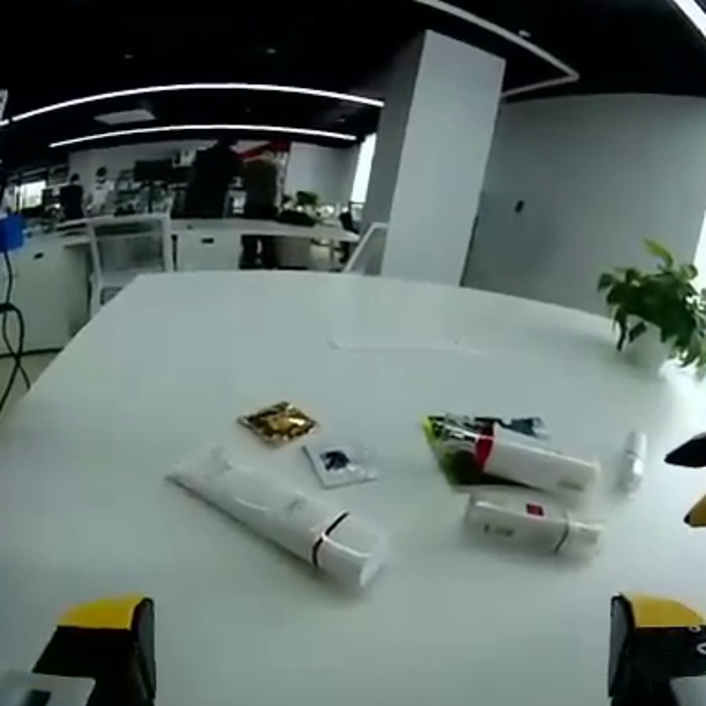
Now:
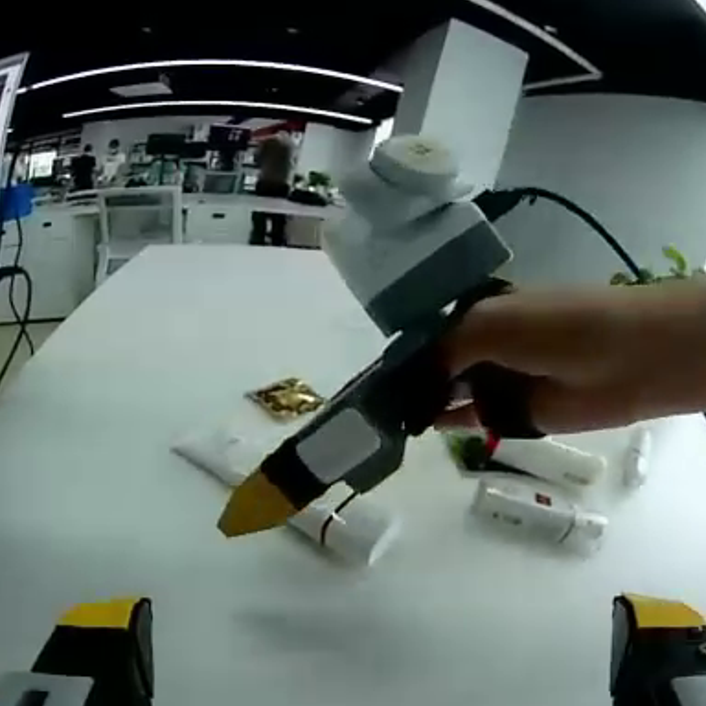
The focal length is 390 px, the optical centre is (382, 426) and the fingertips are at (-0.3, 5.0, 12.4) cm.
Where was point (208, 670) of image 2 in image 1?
[209, 688]
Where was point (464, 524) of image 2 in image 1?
[456, 539]
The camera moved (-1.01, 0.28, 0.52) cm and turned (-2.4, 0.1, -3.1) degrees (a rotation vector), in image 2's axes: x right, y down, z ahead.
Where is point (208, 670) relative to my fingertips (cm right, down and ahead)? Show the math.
In image 1: (209, 688)
Lens distortion: too large to triangulate
Depth ≈ 16.1 cm
Right of the camera ≈ -9.2 cm
Down from the camera ≈ 12.9 cm
Offset = (right, down, depth) - fingertips = (-9.2, 12.9, 16.1) - (-0.3, 5.0, 12.4) = (-8.9, 7.9, 3.7) cm
Between the fingers? no
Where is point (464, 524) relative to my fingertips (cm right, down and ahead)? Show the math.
In image 1: (456, 539)
Lens distortion: small
Without the rotation = (456, 539) rotated by (2.4, -0.1, 3.1) degrees = (449, 525)
Disparity in x = 449 - 464 = -15 px
Pixels from centre = 449 - 382 = 67 px
Depth = (focal length * move right - pixels from centre * move ahead) / disparity = (390 * (-1.01) - 67 * 0.52) / (-15) = (-393.9 - 34.84) / (-15) = -428.74 / (-15) = 28.6 cm
Right of the camera ≈ 6.2 cm
Down from the camera ≈ 7.5 cm
Offset = (right, down, depth) - fingertips = (6.2, 7.5, 28.6) - (-0.3, 5.0, 12.4) = (6.5, 2.5, 16.2) cm
Between the fingers? no
